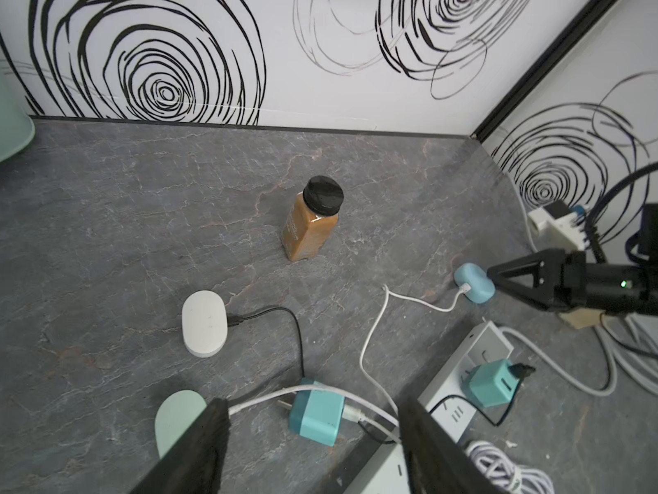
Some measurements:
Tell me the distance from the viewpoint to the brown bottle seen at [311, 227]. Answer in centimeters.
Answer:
Approximately 30.0 cm.
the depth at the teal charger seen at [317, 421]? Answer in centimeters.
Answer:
It's 24.7 cm away.
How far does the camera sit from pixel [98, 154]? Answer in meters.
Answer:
Its depth is about 0.329 m.
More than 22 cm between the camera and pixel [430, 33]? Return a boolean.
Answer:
true
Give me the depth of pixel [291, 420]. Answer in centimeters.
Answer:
25.3 cm, roughly.
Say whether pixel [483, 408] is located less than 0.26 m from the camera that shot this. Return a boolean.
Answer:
false
